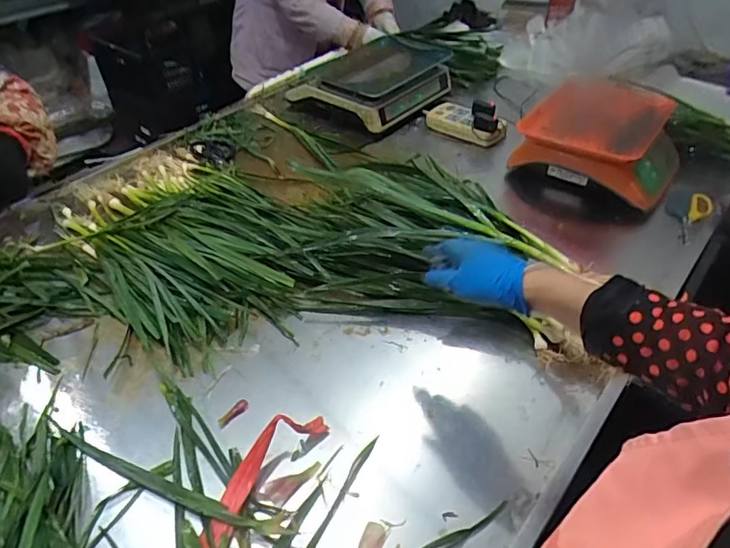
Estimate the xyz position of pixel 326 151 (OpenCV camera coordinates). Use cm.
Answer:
(-8.8, -28.0, 116.2)

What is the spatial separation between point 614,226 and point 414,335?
1.696 feet

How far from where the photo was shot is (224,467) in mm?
626

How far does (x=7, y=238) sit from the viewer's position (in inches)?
38.12

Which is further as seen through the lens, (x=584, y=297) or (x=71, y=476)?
(x=71, y=476)

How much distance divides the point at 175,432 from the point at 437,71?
3.532ft

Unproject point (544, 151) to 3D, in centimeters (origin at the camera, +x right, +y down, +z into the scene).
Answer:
(35.5, -24.1, 100.7)

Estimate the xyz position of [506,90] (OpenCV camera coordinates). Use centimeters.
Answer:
(39.2, -50.8, 140.6)

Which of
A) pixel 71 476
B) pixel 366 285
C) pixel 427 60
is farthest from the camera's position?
pixel 427 60

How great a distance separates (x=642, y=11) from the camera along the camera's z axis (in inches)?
63.12

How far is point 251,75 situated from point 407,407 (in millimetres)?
1310

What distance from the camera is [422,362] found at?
29.03 inches

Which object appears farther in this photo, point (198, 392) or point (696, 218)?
point (696, 218)

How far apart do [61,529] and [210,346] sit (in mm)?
285

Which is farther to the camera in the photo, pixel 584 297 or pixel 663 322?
pixel 584 297

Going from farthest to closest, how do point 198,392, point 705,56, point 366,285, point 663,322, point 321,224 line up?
point 705,56 → point 321,224 → point 366,285 → point 198,392 → point 663,322

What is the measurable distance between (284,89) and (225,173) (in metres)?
0.373

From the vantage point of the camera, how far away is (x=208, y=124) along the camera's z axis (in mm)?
1234

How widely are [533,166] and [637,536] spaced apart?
885 mm

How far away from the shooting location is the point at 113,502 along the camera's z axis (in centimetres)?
59.9

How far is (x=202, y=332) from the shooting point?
0.766 m

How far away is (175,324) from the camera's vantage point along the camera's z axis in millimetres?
746

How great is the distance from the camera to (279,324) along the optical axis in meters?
0.791
